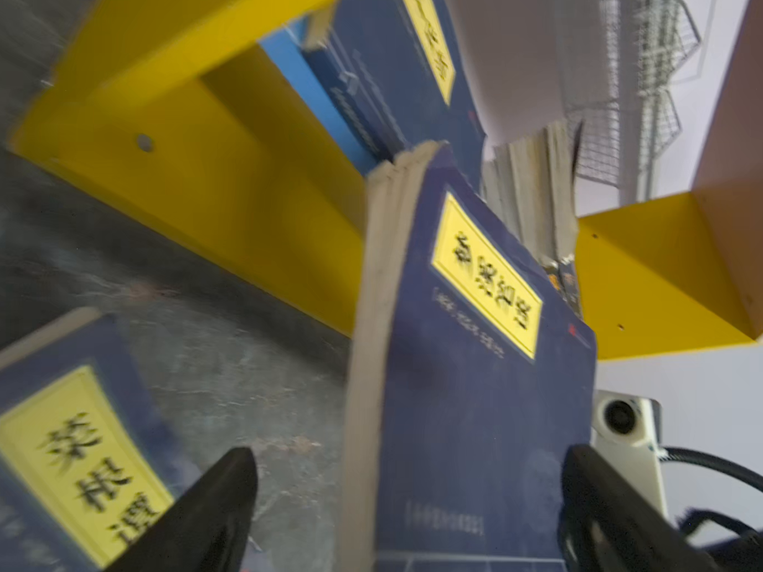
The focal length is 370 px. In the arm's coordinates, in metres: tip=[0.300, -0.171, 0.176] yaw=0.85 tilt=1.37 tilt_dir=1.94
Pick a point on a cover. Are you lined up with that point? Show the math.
Cover: at (468, 418)
Going straight down, the gripper lands at: (64, 492)
Error right in the image ≈ 0.044 m
Error up in the image ≈ 0.019 m
Image right, in the arm's axes = (cos(yaw), sin(yaw)) = (cos(0.85), sin(0.85)) = (0.660, 0.751)
Image up, in the arm's axes = (-sin(yaw), cos(yaw)) = (-0.751, 0.660)
Move = error right × image right + error up × image up = 0.044 × (0.660, 0.751) + 0.019 × (-0.751, 0.660) = (0.015, 0.046) m
New position = tip + move = (0.300, -0.171) + (0.015, 0.046) = (0.315, -0.125) m
Length of the move = √(0.015² + 0.046²) = 0.048 m
Lined up (within 0.02 m)? 0.048 ≥ 0.02, so no
